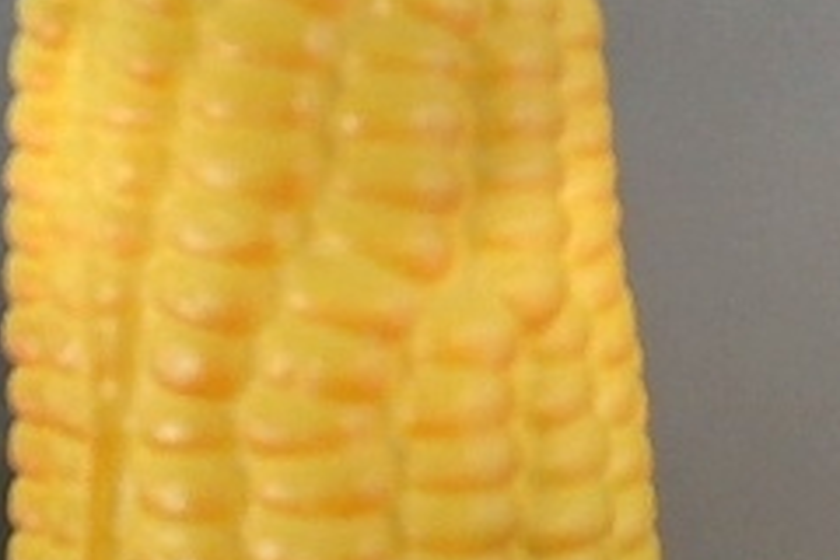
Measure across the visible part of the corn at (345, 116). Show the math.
Physical size ≈ 4.3 cm
Opposite edges: (12, 120), (611, 113)
Size in the image = √((611 - 12)² + (120 - 113)²) = 599 px
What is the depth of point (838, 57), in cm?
33.5
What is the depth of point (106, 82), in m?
0.090
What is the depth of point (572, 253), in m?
0.096
